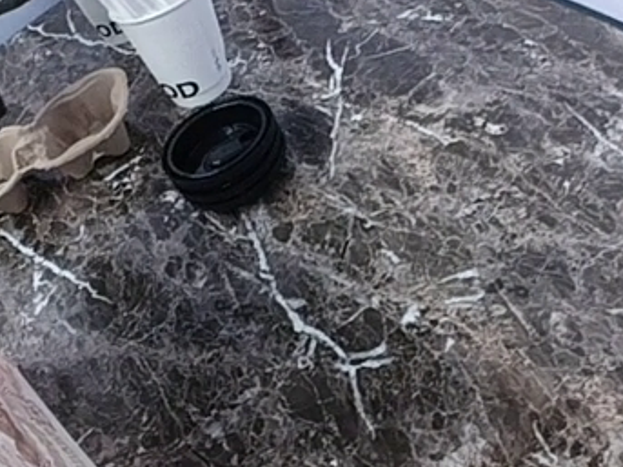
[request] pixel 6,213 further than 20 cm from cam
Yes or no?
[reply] yes
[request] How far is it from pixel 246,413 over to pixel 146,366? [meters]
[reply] 0.084 m
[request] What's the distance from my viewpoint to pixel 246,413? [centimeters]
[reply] 36.2 cm
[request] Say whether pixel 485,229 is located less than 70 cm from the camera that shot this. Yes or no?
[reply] yes
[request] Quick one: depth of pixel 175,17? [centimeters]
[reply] 46.7 cm
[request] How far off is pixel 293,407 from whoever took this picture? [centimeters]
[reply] 35.6 cm
